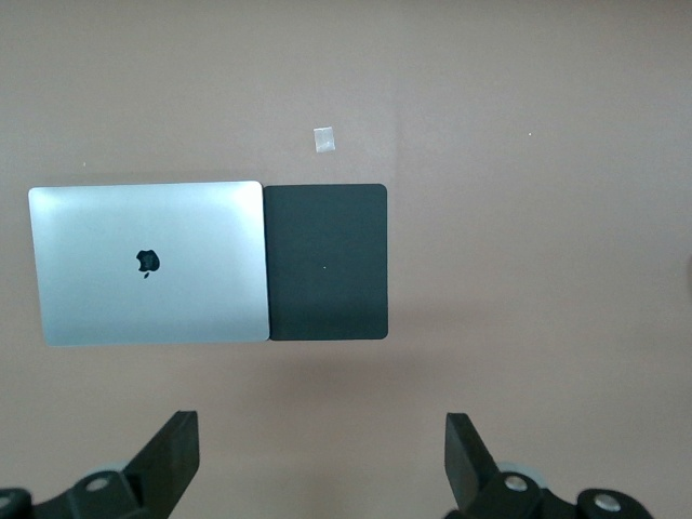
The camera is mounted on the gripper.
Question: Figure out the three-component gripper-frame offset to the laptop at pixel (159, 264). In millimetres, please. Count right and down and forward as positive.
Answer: [-230, -30, 367]

